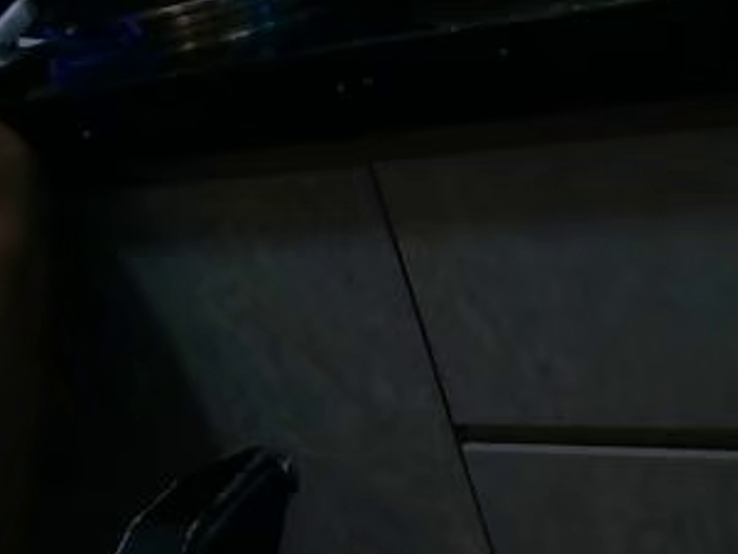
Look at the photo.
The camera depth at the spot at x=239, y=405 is 66 centimeters.
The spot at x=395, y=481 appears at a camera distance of 63 centimeters.
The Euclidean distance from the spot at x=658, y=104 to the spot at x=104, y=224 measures 34 centimeters.
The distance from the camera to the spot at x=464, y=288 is 53 centimeters.
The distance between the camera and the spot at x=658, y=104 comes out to 43 centimeters.
